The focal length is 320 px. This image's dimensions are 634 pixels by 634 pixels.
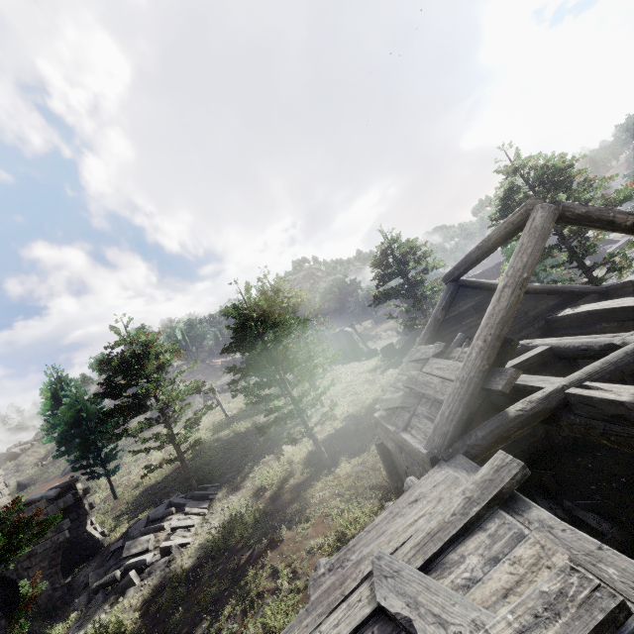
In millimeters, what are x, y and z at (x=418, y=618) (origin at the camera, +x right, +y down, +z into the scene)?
(920, 2732, 2871)

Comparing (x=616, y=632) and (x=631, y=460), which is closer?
(x=616, y=632)

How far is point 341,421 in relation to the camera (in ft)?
67.5

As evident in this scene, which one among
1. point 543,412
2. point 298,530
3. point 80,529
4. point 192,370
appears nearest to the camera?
point 543,412

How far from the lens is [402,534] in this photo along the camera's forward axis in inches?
162

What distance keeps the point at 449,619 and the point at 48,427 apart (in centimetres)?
3825

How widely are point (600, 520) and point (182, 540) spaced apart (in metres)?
15.1

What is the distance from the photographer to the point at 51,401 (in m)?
31.0

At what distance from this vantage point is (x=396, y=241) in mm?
24891

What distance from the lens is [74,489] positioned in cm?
1770

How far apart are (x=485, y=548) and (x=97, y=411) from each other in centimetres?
2620

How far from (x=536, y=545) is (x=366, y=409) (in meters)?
18.9

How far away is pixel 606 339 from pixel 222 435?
28.2 meters

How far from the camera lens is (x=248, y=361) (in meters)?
28.5

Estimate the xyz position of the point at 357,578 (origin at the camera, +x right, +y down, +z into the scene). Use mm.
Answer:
(504, 3276, 3979)

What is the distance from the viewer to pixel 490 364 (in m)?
5.45

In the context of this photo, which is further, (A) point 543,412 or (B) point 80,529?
(B) point 80,529

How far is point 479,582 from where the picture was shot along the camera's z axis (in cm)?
292

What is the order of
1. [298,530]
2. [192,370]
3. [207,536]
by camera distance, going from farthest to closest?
[192,370] → [207,536] → [298,530]

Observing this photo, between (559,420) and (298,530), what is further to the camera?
(298,530)

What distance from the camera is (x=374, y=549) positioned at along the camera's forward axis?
4.23 metres

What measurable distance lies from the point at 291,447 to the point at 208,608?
8.86 m

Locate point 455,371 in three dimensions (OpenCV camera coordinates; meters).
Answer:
(2.85, 1.13, 6.53)
